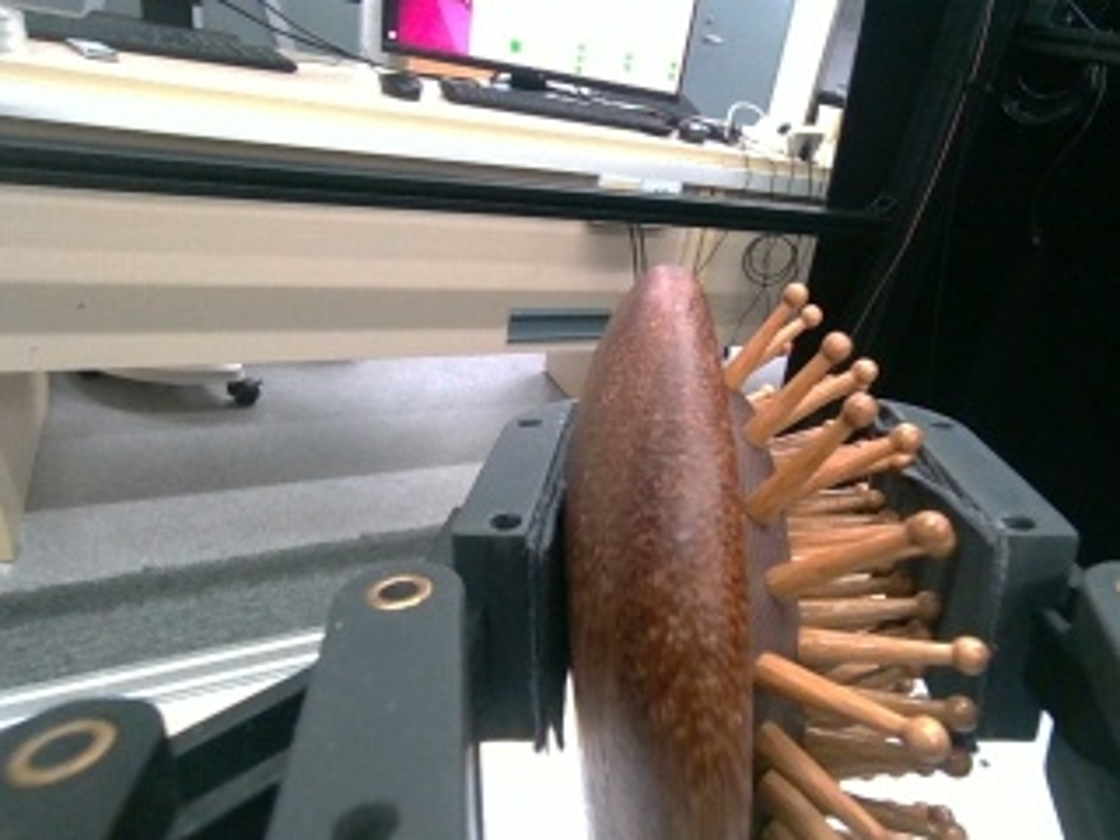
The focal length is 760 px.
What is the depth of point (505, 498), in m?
0.087
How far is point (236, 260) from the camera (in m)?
1.145
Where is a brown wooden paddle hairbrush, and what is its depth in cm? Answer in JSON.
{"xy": [684, 652], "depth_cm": 6.9}
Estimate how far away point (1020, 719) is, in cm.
8.4
